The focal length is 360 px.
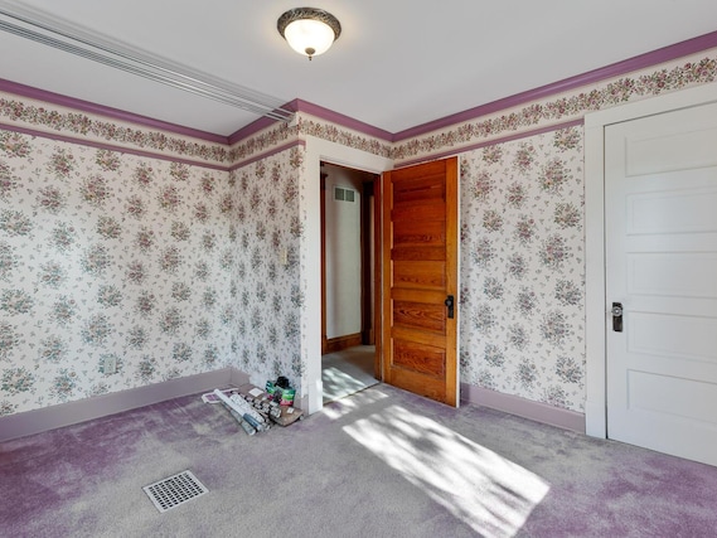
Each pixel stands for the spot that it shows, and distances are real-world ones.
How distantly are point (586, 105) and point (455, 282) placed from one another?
1.59 metres

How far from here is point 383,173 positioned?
3.60 metres

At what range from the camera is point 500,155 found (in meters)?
2.96

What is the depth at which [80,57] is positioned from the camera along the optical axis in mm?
2273

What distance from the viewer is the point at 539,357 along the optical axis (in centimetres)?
279

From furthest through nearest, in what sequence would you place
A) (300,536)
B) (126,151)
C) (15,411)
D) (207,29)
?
(126,151), (15,411), (207,29), (300,536)

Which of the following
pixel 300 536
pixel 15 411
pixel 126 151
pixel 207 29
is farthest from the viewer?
pixel 126 151

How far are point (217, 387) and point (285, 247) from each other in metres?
1.73

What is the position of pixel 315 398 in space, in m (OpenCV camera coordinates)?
(-0.36, 1.11, 3.07)

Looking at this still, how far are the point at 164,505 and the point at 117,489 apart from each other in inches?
14.7

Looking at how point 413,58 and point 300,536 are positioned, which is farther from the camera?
point 413,58

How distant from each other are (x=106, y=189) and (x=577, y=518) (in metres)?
3.94

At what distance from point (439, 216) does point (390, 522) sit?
2.27m

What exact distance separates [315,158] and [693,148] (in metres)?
2.59

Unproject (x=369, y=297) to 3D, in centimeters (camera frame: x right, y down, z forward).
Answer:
(18, 44, 550)

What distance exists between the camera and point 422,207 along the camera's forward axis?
3.28 m

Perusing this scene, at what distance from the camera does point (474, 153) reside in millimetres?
3131

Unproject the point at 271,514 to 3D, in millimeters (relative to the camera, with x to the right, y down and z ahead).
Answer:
(-440, 1250, 1838)

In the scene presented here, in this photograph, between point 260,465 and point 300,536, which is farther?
point 260,465

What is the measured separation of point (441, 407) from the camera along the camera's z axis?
10.2ft

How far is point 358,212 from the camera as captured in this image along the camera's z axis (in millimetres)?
5461

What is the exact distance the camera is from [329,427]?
2.79 metres

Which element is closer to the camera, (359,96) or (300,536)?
(300,536)
